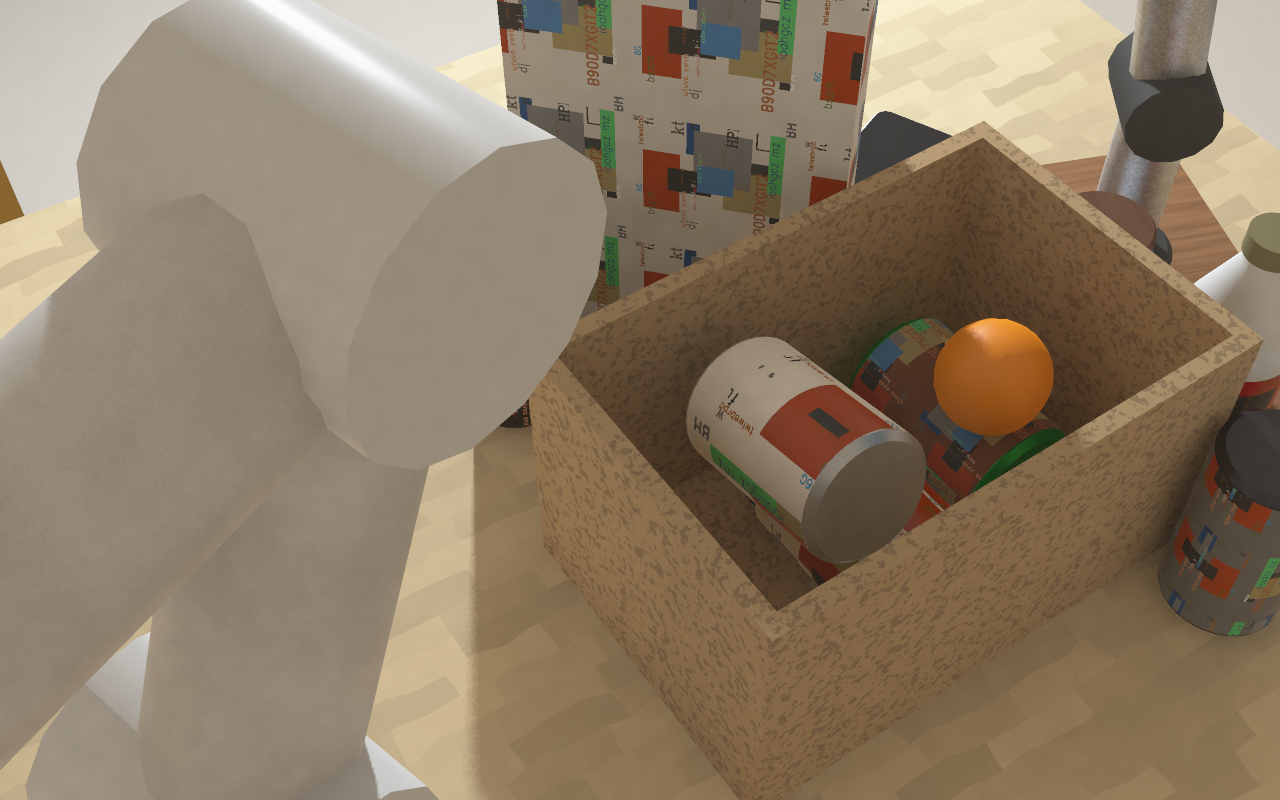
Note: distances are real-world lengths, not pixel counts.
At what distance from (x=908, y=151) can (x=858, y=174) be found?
45 millimetres

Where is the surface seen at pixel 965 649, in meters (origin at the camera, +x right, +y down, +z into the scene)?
(0.168, 0.129, 0.780)

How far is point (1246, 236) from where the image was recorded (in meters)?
0.757

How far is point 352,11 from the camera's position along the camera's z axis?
2633 millimetres

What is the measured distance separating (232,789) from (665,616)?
0.912 feet

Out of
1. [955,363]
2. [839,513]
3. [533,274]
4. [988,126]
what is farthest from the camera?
[988,126]

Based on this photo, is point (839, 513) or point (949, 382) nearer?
point (839, 513)

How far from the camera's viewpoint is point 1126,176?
90.9 centimetres

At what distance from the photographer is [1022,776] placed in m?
0.773

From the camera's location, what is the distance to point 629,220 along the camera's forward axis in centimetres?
89.5

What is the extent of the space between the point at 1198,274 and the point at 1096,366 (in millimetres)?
212

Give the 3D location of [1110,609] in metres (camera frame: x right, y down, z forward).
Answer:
(0.260, 0.116, 0.836)

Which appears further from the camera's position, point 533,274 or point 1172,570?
point 1172,570

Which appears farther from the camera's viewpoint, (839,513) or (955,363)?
(955,363)

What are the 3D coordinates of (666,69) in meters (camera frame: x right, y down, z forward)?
(0.014, -0.176, 0.804)

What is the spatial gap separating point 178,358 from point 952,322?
2.111 feet

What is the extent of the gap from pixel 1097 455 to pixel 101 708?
17.62 inches

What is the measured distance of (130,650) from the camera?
1.798 feet

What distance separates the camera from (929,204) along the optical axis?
0.847 metres

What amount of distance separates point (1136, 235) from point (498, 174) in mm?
574

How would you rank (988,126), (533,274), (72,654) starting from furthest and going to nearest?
(988,126)
(533,274)
(72,654)

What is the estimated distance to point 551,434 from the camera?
0.761 m

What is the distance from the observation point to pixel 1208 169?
1.069 m
